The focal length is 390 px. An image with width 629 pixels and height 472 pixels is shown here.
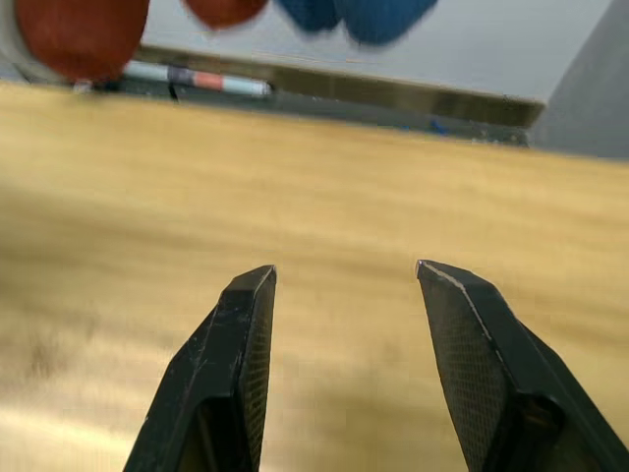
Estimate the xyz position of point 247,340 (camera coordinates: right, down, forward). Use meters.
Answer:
(-0.012, 0.018, 0.066)

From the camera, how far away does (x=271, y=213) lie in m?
0.279

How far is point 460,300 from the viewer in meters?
0.075

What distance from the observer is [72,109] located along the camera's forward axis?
0.321 metres

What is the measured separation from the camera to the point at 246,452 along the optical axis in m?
0.062

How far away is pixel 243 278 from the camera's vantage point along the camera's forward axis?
3.32 inches

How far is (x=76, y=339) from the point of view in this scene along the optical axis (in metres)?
0.219

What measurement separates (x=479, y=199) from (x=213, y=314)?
267 mm

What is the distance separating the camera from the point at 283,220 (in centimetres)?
27.6

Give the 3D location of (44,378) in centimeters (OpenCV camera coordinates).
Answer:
(-14.9, 7.8, 20.8)

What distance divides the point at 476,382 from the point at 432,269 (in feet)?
0.102

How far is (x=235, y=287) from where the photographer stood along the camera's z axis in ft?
0.261

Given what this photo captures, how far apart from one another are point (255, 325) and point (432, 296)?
4.5 cm

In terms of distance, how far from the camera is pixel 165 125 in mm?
318

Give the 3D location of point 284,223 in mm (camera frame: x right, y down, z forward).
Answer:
(-22, -9, 275)

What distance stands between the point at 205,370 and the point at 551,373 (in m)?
0.055
